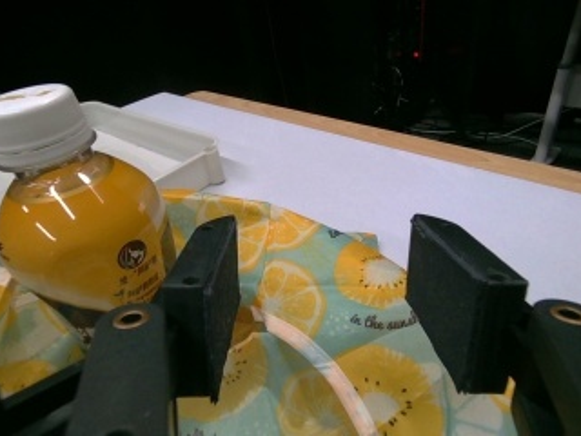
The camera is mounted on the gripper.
Query: Tell me how far it is between the point at (378,393) and the bag at (315,300). [cm] No need to be exact.
Result: Looks like 5 cm.
Query: Tell me how far it is between the point at (327,178) and the point at (100,111). [cm] No need to be exact.
Result: Looks like 37 cm.
Query: Tell me how far it is between the bottle at (73,218) and the point at (349,273). [cm] No need to be exact.
Result: Looks like 11 cm.
Query: Tell me how far it is between the point at (291,111) and the point at (137,66). [cm] No need to be exact.
Result: Looks like 92 cm.
Query: Given the bottle at (73,218) and the bag at (315,300), return the one farther from the camera.
Result: My answer is the bag.
